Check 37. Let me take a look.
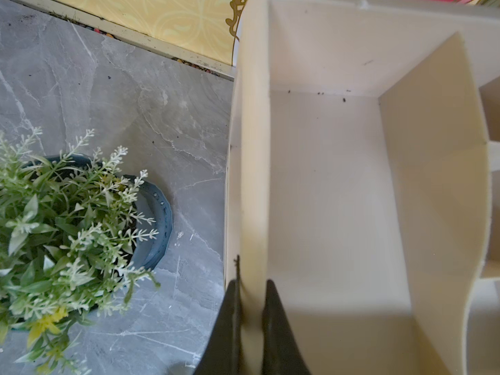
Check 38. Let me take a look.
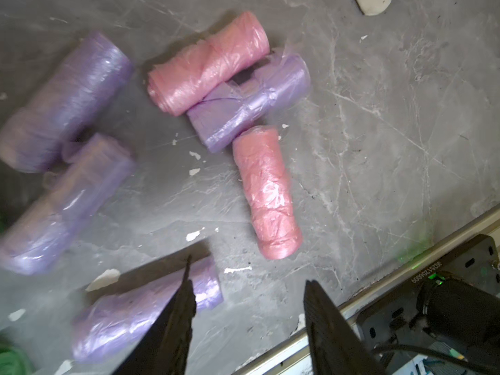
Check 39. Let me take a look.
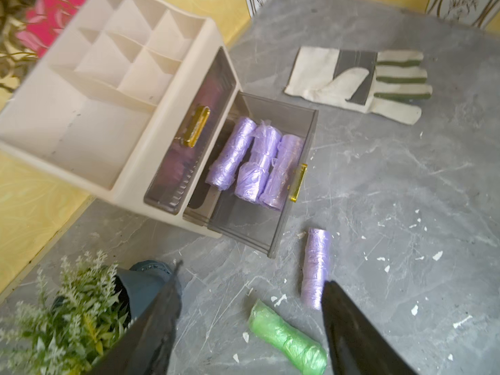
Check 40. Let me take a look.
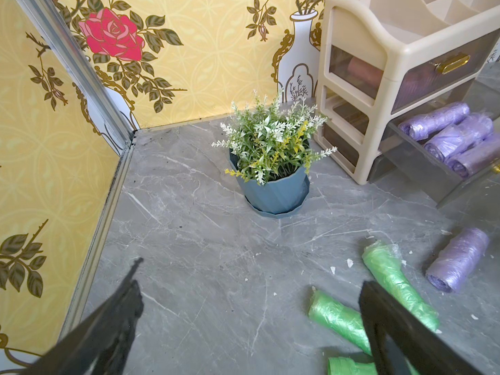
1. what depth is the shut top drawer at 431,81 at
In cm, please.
around 32.7 centimetres
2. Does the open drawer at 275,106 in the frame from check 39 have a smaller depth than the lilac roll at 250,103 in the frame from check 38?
nope
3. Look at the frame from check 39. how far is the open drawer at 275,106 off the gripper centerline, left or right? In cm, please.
right: 4.0 centimetres
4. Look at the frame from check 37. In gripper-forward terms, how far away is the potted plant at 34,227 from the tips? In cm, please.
around 4.2 centimetres
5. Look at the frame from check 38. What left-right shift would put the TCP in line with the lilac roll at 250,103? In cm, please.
right: 0.3 centimetres
